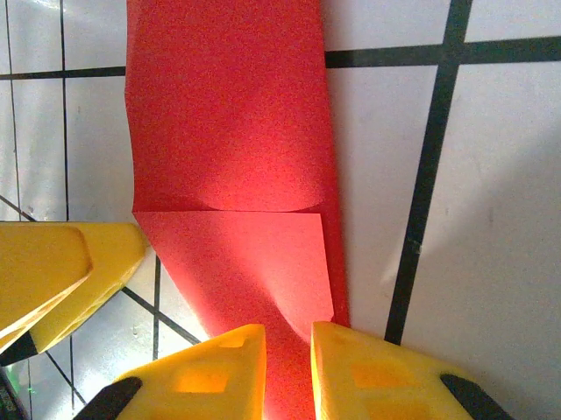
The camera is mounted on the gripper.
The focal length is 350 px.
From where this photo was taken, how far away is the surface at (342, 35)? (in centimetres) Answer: ~8.1 centimeters
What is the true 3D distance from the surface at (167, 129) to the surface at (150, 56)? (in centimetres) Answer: ~2.9 centimeters
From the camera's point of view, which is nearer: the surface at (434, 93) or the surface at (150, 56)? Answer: the surface at (434, 93)
